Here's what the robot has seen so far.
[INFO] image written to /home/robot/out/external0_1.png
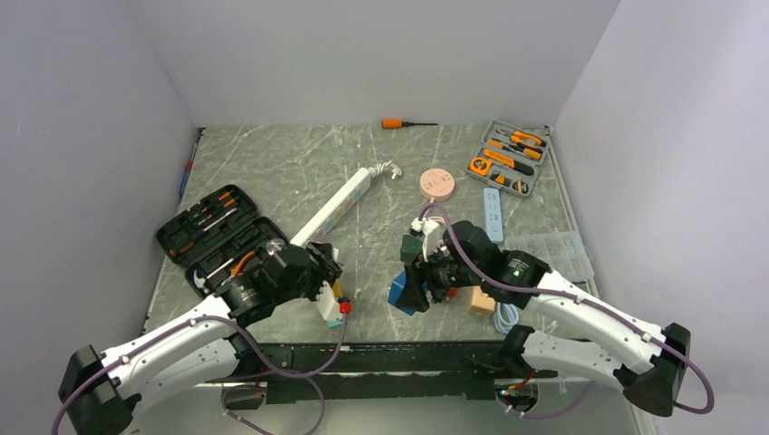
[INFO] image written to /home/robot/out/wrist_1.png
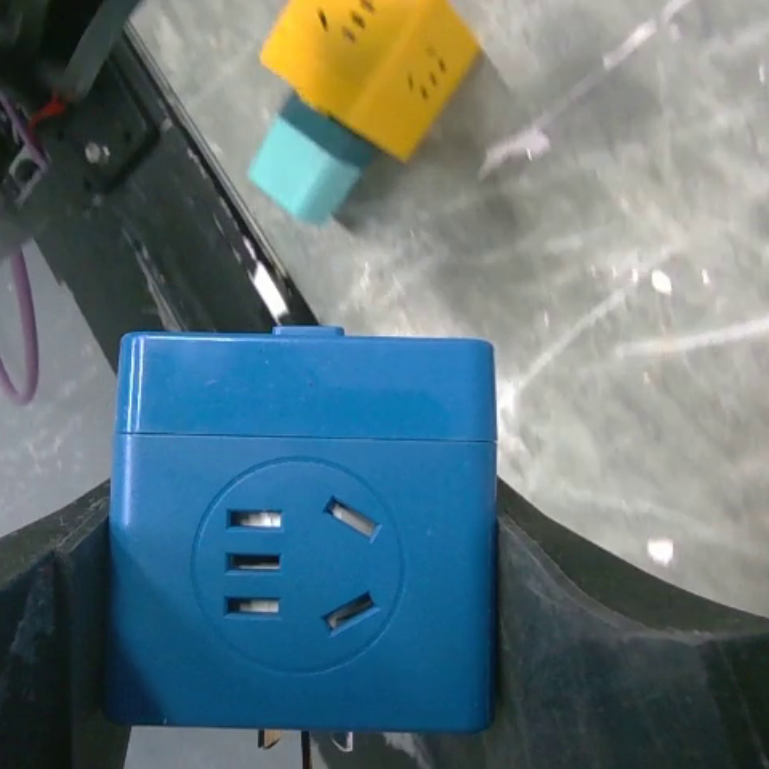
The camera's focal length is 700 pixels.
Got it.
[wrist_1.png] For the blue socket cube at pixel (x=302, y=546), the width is 58 millimetres.
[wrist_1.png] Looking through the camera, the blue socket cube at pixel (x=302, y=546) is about 102 millimetres away.
